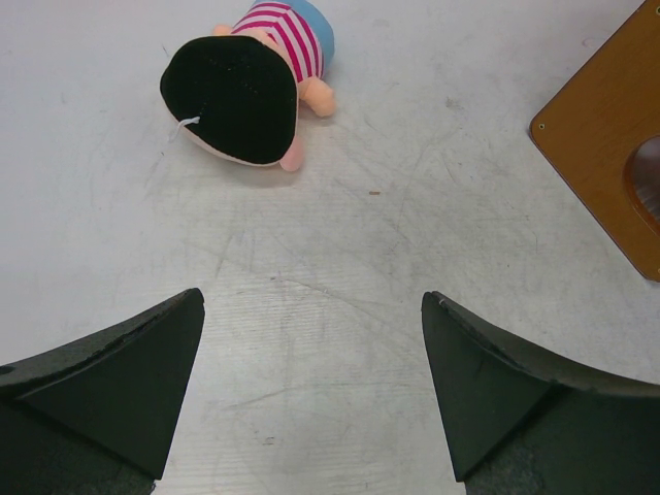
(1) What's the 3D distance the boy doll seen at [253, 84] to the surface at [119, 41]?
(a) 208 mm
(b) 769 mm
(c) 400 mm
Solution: a
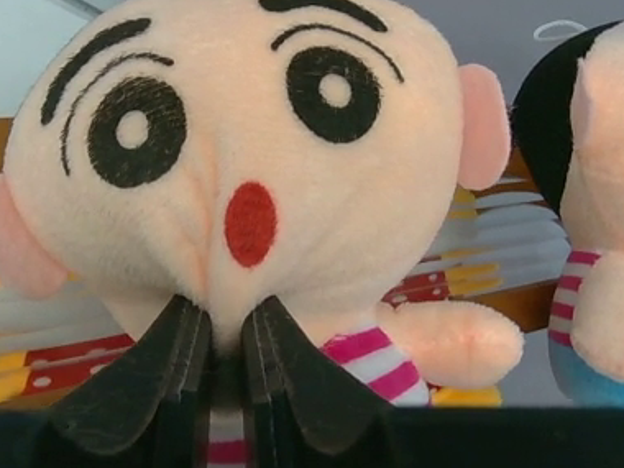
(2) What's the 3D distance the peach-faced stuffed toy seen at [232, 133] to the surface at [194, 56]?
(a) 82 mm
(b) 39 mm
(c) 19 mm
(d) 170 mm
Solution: c
